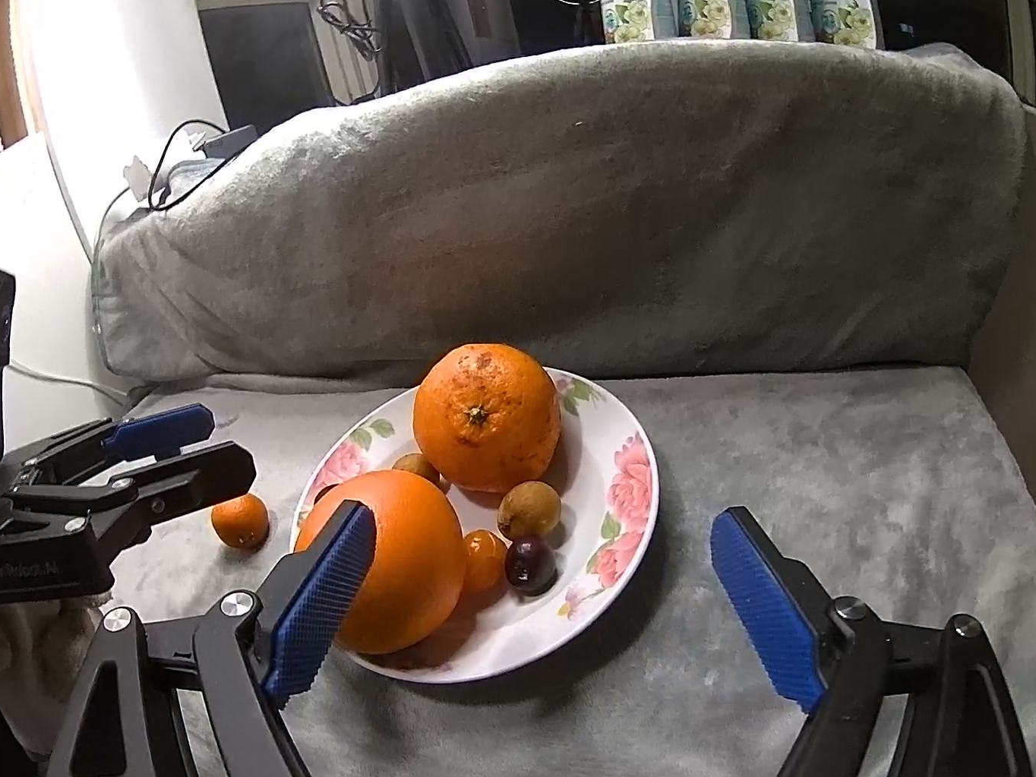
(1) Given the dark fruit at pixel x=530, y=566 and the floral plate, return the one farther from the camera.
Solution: The floral plate
